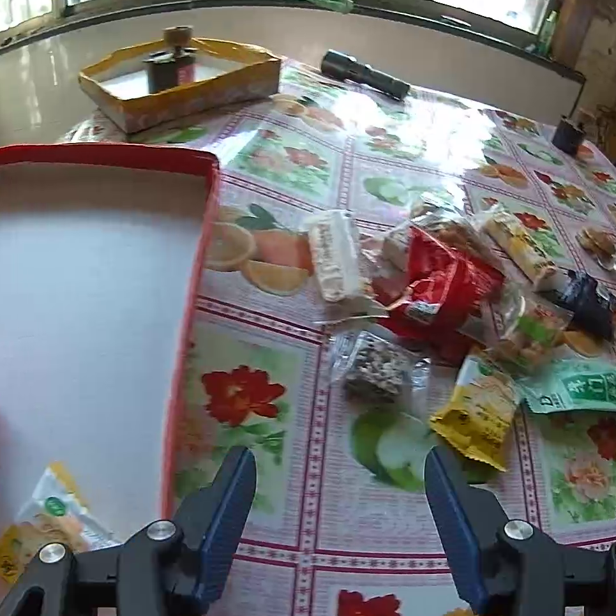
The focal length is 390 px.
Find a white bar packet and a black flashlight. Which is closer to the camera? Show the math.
White bar packet: at (335, 255), depth: about 24.5 cm
Black flashlight: at (363, 73), depth: about 52.3 cm
Compare the depths: 24.5 < 52.3
Closer to the camera: white bar packet
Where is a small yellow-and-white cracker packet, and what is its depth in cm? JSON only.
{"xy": [45, 522], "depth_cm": 11.4}
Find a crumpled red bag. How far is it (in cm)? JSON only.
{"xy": [436, 296], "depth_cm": 22.8}
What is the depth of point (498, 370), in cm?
22.3
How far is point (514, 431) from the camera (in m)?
0.22
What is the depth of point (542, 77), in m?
1.01
